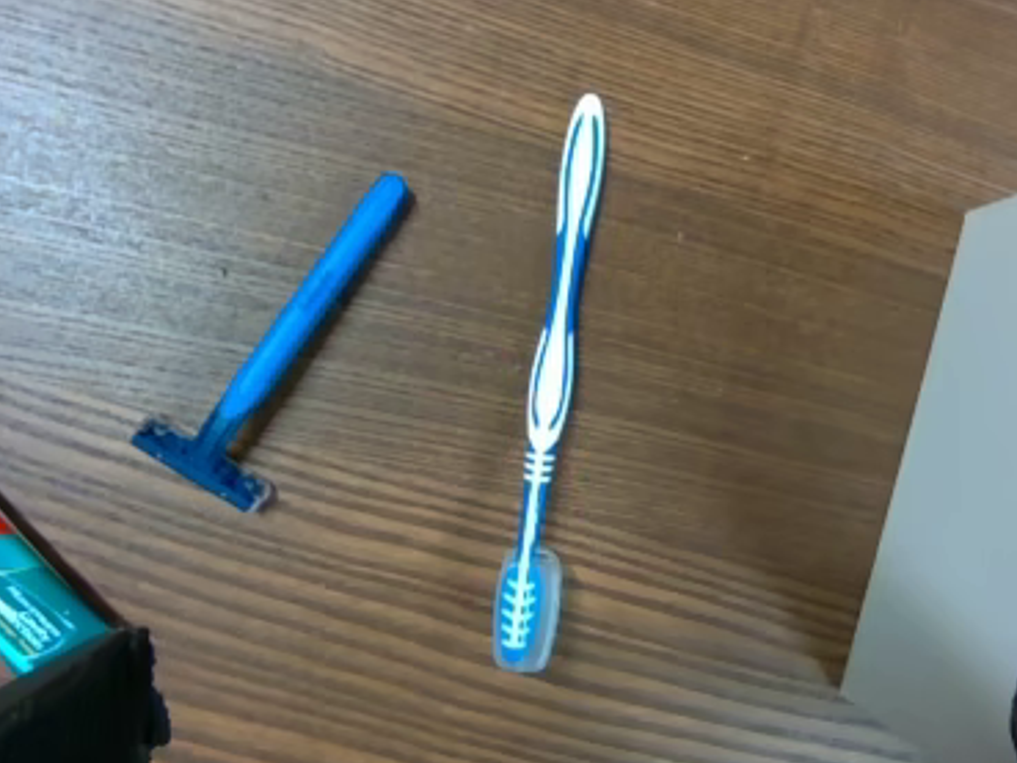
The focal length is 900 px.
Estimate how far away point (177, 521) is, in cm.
27.4
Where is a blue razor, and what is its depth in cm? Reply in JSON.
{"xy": [194, 455], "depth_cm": 26.4}
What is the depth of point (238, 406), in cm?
26.2
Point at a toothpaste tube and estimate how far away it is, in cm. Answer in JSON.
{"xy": [28, 615], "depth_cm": 25.3}
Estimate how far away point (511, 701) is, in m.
0.29
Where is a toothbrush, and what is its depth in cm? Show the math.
Location: (530, 579)
Endpoints: (520, 669), (583, 97)
Apparent size = √((583 − 520)² + (669 − 97)²) = 575 px
Physical size ≈ 18.5 cm
Distance from the camera = focal length × physical size ÷ apparent size = 900 × 18.5 ÷ 575 = 29.0 cm
